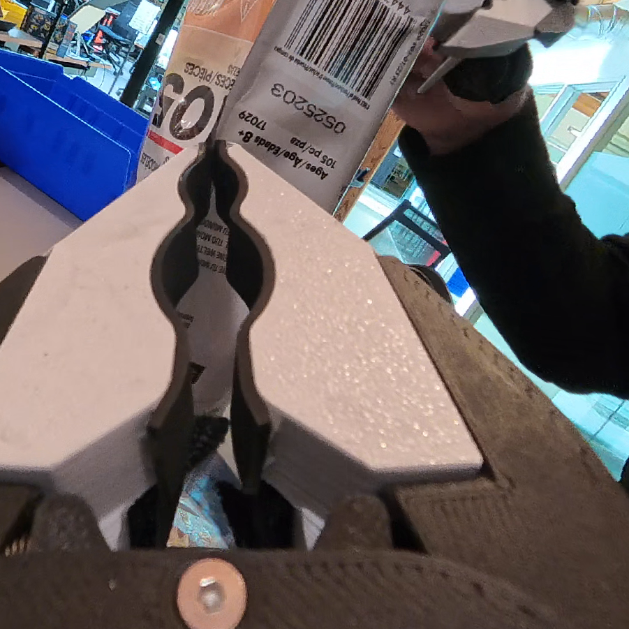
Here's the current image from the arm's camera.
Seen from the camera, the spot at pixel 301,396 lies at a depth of 0.075 m.
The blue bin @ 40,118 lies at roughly 0.562 m from the camera.
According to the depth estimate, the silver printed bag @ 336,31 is 0.136 m from the camera.
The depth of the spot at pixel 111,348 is 0.077 m.
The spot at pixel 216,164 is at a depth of 0.119 m.
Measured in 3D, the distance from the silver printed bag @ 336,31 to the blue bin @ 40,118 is 0.551 m.
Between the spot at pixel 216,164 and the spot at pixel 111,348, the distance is 0.057 m.
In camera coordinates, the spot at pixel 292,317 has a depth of 0.086 m.
